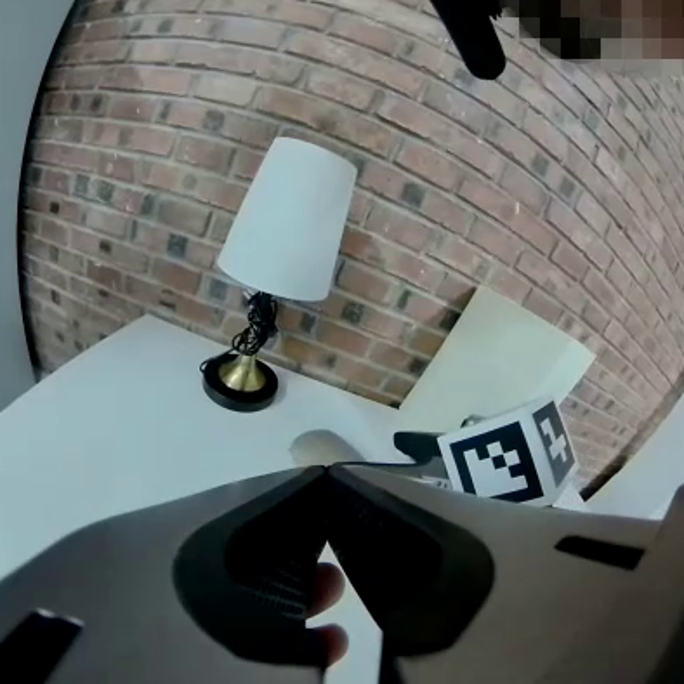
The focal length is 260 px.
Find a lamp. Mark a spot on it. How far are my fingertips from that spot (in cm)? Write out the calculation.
Where the fingertips would meet: pixel (351, 457), depth ≈ 11.0 cm
Lamp: pixel (287, 233), depth ≈ 28.2 cm
Forward = object depth - fingertip depth = 28.2 - 11.0 = 17.2 cm
Right of the fingertips ≈ -6.0 cm
Down from the fingertips ≈ -17.1 cm
Total distance = √(forward² + right² + down²) = √(17.2² + (-6.0)² + (-17.1)²) = 25.0 cm
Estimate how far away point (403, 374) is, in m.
0.56
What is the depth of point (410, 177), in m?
0.39
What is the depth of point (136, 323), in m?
0.47
